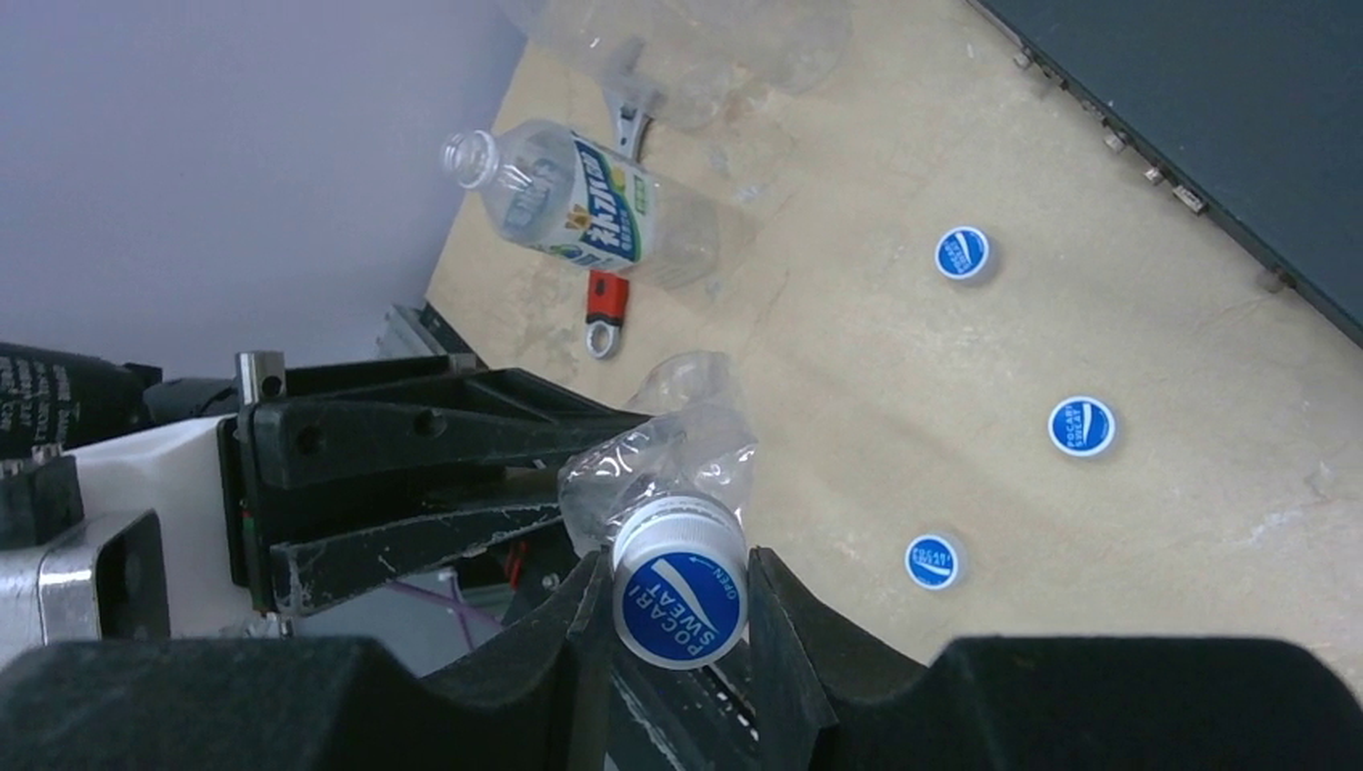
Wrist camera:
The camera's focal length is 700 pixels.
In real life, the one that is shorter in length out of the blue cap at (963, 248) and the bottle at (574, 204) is the blue cap.
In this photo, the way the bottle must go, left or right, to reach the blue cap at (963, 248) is right.
